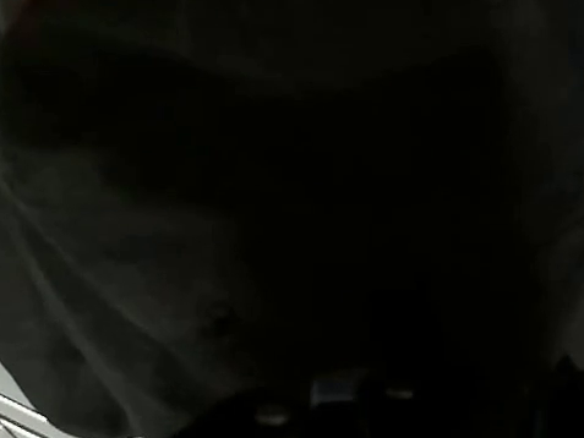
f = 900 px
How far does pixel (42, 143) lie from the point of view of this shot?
16.3 cm.
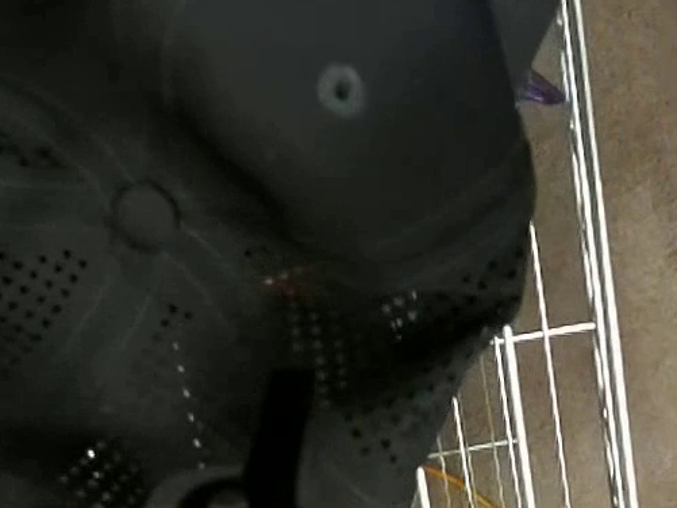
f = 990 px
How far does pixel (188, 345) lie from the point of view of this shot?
19.3 cm.
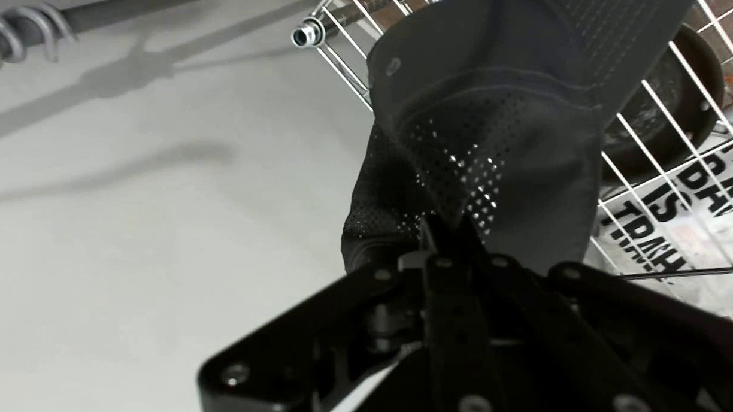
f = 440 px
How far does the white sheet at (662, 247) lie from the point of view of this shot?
70.3 cm.
